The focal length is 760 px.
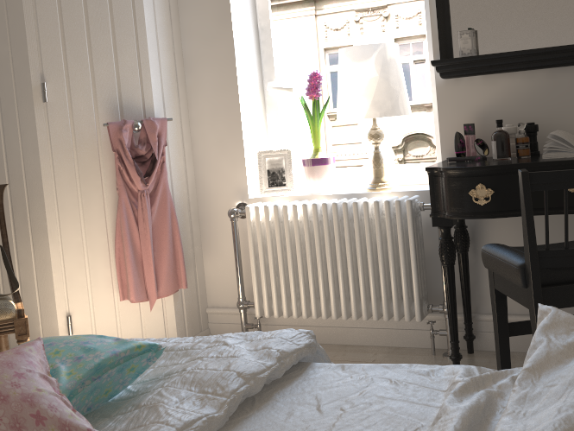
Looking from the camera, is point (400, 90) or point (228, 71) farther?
point (228, 71)

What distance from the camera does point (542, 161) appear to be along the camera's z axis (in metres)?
2.69

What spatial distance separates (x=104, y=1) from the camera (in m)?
3.35

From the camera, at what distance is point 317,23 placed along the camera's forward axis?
143 inches

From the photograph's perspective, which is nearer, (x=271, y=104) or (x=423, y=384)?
(x=423, y=384)

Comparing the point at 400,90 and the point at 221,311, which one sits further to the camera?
the point at 221,311

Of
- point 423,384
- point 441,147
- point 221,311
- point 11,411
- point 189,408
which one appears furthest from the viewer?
point 221,311

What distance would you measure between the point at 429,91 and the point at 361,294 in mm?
975

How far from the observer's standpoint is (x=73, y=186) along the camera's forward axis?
339 cm

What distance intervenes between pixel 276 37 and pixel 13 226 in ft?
5.01

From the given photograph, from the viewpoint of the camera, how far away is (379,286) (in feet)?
10.9

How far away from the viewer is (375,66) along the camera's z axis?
325cm

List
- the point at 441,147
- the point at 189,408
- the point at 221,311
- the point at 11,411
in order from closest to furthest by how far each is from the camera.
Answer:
the point at 11,411, the point at 189,408, the point at 441,147, the point at 221,311

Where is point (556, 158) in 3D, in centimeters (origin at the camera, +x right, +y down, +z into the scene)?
(99, -21, 276)

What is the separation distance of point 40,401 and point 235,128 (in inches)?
95.9

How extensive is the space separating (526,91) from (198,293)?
182 centimetres

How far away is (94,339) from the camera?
1650 mm

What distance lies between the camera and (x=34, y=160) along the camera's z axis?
132 inches

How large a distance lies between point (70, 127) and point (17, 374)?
2.16m

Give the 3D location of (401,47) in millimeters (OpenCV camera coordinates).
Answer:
(533, -778, 3481)

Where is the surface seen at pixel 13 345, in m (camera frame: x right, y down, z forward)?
(-1.24, 0.58, 3.55)

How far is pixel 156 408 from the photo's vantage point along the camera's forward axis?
4.80 feet

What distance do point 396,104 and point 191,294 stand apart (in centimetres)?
135
